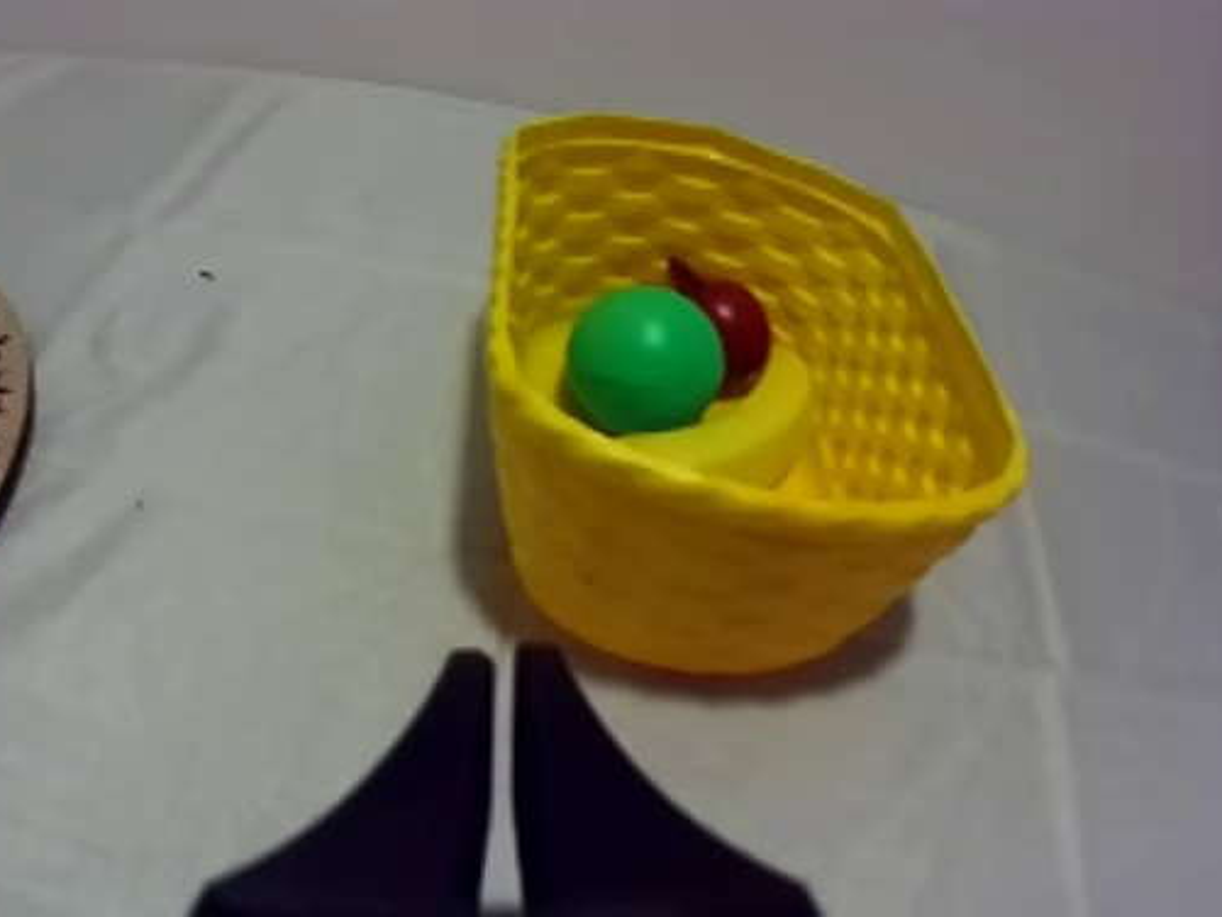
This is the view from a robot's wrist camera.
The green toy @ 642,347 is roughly 6.3 cm across.
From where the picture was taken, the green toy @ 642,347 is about 36.2 cm away.
